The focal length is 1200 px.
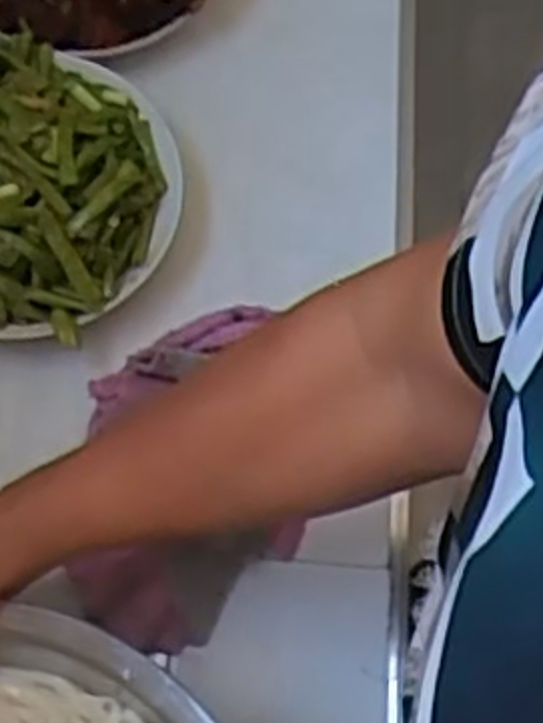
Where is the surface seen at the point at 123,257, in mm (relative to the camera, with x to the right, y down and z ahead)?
(-82, -57, 654)

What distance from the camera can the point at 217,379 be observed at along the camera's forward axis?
456 mm

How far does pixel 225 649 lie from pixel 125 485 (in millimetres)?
176

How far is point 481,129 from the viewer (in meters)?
1.518

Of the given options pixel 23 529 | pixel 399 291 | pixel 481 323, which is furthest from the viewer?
pixel 23 529

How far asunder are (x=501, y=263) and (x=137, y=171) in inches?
13.52

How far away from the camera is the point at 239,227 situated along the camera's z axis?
2.345 feet

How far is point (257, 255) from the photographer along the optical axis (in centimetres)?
72.3

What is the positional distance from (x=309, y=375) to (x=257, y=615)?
0.732 ft

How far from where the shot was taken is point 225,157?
27.58 inches

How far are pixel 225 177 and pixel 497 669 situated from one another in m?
0.457

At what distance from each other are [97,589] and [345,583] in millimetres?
128

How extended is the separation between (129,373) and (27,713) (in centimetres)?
18.0

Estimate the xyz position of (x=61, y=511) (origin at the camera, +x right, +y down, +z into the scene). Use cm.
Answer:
(-8.6, 6.1, 48.9)

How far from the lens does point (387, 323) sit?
1.371 ft

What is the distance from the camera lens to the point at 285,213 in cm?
71.7

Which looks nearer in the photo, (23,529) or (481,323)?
(481,323)

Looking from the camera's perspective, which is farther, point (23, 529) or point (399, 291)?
point (23, 529)

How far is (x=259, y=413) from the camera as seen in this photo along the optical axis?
1.467 ft

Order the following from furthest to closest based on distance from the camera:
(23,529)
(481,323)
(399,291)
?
(23,529) → (399,291) → (481,323)

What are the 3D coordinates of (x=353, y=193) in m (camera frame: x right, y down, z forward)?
(0.049, -0.101, 0.717)

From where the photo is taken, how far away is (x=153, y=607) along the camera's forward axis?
2.026ft
